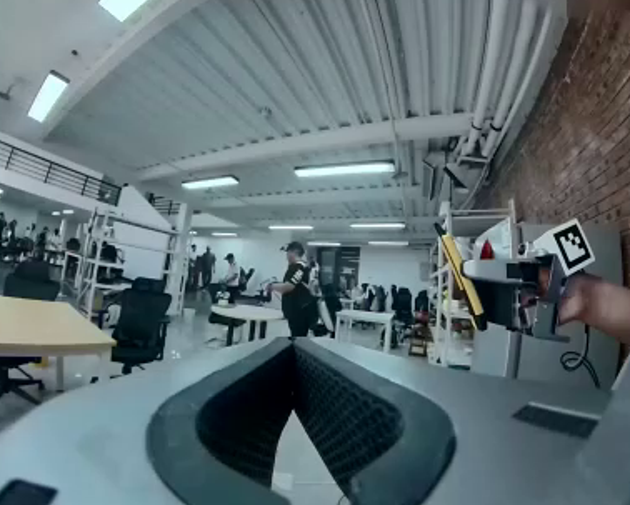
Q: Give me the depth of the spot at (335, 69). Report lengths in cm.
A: 177.9 cm
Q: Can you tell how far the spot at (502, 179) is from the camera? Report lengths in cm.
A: 246.9 cm
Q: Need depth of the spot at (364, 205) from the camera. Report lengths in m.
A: 5.324 m
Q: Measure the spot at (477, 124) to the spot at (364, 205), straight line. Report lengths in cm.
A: 356.4 cm
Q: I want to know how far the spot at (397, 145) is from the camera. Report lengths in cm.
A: 256.3 cm
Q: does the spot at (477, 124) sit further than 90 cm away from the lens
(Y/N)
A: Y
